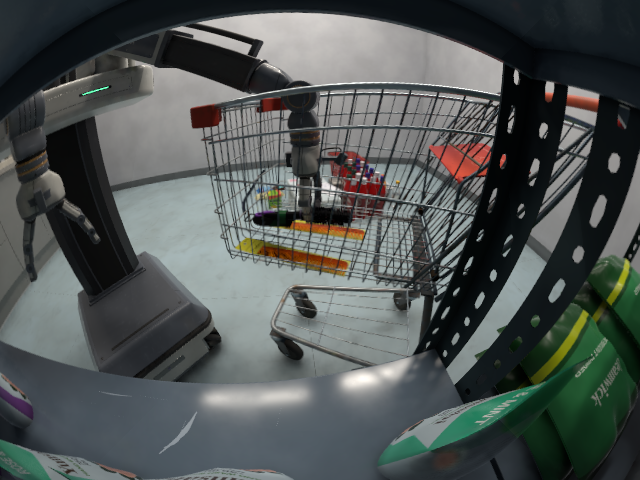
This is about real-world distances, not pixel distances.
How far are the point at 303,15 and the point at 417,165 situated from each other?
7.664 feet

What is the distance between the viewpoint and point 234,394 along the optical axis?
257 millimetres

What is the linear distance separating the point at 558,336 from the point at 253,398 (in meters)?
0.393

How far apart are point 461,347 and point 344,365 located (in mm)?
624

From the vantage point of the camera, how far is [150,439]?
17.8cm

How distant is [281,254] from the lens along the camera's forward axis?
1.737 feet

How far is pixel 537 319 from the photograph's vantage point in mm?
221

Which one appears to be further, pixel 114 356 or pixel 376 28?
pixel 376 28

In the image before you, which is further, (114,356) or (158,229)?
(158,229)

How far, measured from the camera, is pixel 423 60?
87.74 inches

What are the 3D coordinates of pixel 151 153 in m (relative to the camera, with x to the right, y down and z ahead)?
(-2.020, -1.037, 2.303)

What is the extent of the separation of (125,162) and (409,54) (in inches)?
146.53

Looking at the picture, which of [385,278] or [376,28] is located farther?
[376,28]

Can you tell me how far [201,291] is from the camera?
1.076 metres

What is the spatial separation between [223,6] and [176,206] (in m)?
2.201

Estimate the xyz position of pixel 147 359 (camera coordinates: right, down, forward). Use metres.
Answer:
(-0.520, 0.360, 0.543)

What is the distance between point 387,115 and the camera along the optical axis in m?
2.598

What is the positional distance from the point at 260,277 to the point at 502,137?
115.5cm

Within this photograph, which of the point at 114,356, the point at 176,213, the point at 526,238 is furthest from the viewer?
the point at 176,213

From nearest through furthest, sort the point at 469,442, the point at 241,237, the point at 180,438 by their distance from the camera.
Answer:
the point at 469,442 < the point at 180,438 < the point at 241,237

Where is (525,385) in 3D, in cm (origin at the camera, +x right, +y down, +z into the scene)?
(26.7, 18.9, 19.4)

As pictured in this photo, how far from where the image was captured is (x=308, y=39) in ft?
6.483

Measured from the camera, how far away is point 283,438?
0.214m
